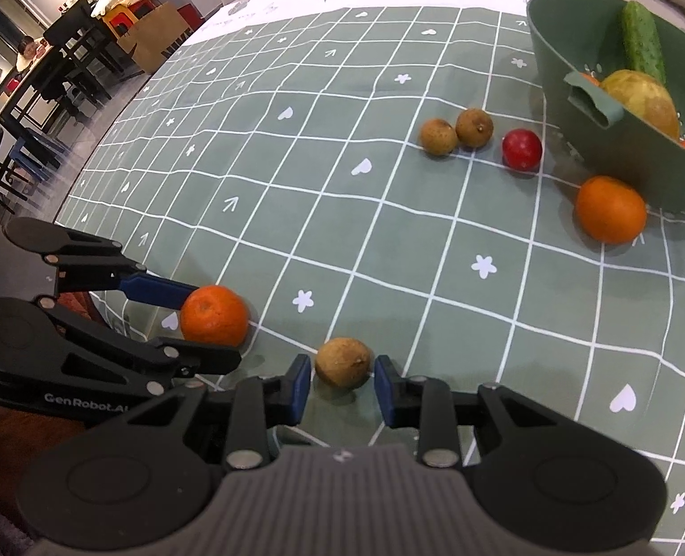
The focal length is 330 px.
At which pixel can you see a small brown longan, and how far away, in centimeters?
(344, 363), 16.0 centimeters

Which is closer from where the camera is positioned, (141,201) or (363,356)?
(363,356)

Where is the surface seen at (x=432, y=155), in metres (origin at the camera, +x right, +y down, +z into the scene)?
(0.061, -0.083, 0.210)

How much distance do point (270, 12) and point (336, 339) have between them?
544 mm

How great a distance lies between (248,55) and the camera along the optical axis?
0.356 m

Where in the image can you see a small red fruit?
(522, 149)

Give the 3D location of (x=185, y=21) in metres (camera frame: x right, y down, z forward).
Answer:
(-0.898, -1.477, 1.329)

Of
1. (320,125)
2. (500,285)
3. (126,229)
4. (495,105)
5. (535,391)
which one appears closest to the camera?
(535,391)

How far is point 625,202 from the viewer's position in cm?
12.4

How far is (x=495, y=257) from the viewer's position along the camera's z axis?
0.571 ft

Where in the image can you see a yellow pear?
(641, 100)

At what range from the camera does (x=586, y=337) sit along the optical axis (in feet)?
0.458

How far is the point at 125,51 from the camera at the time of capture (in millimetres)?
1341

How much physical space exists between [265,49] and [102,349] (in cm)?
39.9

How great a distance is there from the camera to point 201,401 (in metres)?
0.081

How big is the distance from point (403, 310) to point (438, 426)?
0.113 meters

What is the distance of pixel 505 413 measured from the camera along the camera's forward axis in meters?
0.069

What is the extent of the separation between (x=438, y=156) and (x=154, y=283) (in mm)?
199

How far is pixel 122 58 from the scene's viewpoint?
75.15 inches

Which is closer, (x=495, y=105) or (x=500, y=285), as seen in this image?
(x=500, y=285)

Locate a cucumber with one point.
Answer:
[643,39]
